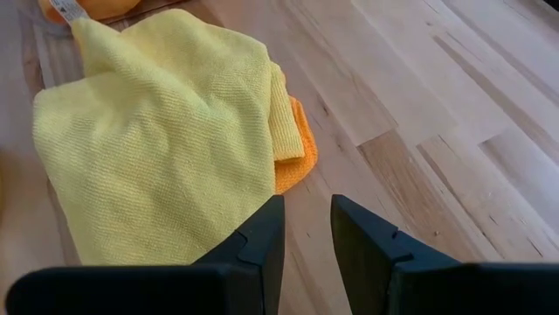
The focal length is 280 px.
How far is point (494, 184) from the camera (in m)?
0.219
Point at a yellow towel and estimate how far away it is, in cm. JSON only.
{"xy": [155, 139], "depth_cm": 17.3}
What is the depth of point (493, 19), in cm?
29.3
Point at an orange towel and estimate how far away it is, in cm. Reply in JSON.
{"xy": [293, 169], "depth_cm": 20.4}
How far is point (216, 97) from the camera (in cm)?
19.0
